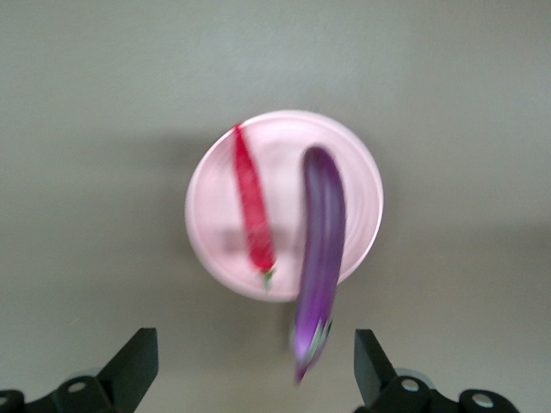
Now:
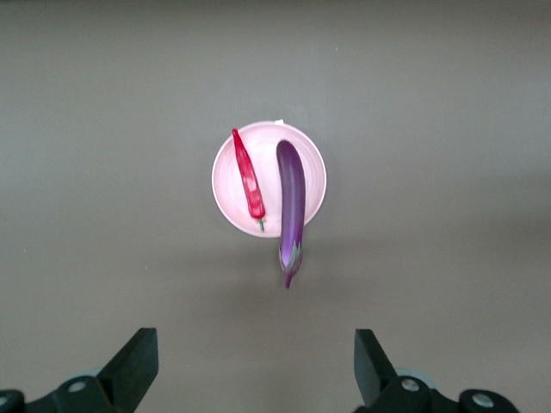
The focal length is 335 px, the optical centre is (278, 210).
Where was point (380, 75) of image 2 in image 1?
[500, 45]
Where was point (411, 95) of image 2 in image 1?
[540, 88]
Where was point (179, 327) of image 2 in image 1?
hidden
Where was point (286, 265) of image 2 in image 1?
[301, 355]
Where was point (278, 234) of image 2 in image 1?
[291, 295]
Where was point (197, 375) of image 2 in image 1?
out of view
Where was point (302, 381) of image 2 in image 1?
out of view
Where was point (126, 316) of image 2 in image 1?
[45, 382]
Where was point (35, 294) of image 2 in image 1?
out of view
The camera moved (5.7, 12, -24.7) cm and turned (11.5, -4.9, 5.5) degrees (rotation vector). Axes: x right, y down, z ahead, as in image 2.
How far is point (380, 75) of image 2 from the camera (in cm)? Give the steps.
Match in image 1: (500, 45)
Lens distortion: small
With the camera's turn undone = (500, 45) rotated by (-11.5, 4.9, -5.5) degrees = (509, 94)
Parallax in x = 509 − 380 = 129 px
Pixels from centre = 509 − 278 = 231 px
Depth = (focal length × move right − pixels from centre × move ahead) / parallax = (335 × 5.7 − 231 × (-24.7)) / 129 = (1909.5 − (-5705.7)) / 129 = 7615.2 / 129 = 59.0 cm
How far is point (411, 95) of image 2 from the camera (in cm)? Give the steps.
Match in image 1: (540, 88)
Lens distortion: small
With the camera's turn undone = (540, 88) rotated by (-11.5, 4.9, -5.5) degrees = (561, 128)
Parallax in x = 561 − 411 = 150 px
Pixels from centre = 561 − 278 = 283 px
Depth = (focal length × move right − pixels from centre × move ahead) / parallax = (335 × 5.7 − 283 × (-24.7)) / 150 = (1909.5 − (-6990.1)) / 150 = 8899.6 / 150 = 59.3 cm
